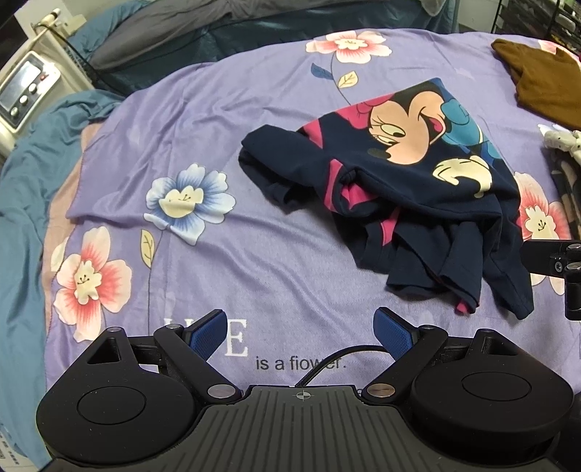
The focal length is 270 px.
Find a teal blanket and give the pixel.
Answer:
(24, 188)

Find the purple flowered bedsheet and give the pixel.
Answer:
[276,120]

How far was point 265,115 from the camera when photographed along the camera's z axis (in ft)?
1.134

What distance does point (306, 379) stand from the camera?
0.715 feet

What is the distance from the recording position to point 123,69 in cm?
76.3

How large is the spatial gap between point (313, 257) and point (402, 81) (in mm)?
320

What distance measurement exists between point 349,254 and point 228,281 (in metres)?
0.122

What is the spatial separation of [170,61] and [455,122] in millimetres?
1021

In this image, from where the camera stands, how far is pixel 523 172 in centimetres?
26.5

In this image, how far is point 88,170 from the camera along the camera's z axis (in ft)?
1.181

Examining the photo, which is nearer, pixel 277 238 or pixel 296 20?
pixel 277 238

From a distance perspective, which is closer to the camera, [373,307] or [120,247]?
[373,307]

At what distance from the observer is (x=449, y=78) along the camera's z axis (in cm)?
33.9

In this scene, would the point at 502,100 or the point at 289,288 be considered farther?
the point at 502,100

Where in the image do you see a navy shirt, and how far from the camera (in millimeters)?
[410, 204], 228 millimeters

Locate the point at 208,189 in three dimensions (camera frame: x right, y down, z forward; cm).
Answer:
(-11.1, -6.9, 31.0)

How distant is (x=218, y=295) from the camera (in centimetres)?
25.9

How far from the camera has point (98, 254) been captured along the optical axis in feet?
0.955

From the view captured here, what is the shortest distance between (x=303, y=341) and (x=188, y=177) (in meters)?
0.246

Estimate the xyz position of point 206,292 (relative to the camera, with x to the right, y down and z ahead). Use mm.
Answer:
(-95, 46, 263)

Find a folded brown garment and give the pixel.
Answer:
(545, 79)
